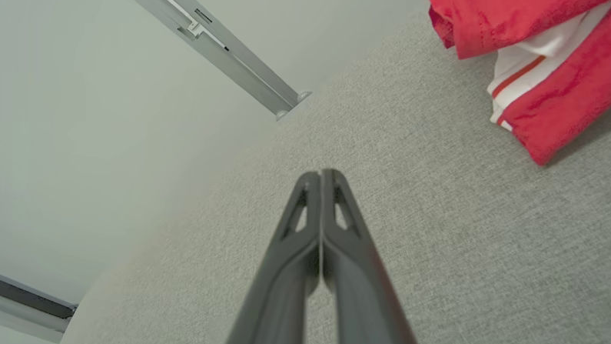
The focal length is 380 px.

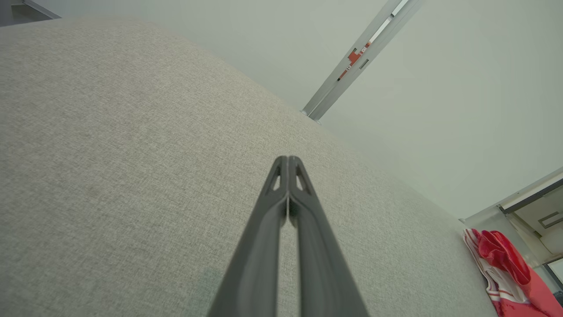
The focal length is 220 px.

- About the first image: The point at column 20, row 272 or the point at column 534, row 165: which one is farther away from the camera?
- The point at column 20, row 272
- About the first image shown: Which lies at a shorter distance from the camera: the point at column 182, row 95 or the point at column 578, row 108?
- The point at column 578, row 108
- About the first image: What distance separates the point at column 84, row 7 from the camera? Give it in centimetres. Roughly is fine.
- ~69 centimeters
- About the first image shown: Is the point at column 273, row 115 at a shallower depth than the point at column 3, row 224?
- Yes
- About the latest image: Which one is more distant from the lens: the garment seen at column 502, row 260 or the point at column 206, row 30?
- The point at column 206, row 30
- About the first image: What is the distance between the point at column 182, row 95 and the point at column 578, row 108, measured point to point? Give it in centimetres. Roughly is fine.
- ~77 centimeters
